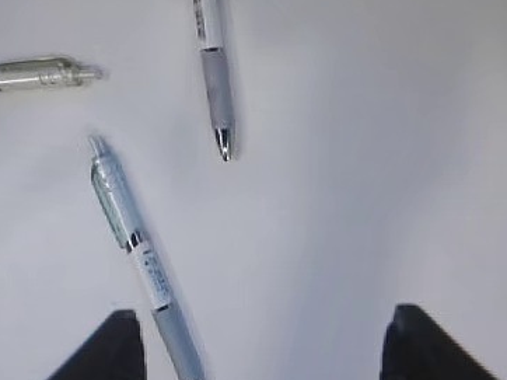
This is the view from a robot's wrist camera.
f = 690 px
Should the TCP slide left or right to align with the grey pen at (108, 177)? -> left
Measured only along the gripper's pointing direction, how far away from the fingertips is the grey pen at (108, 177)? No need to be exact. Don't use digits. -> nine inches
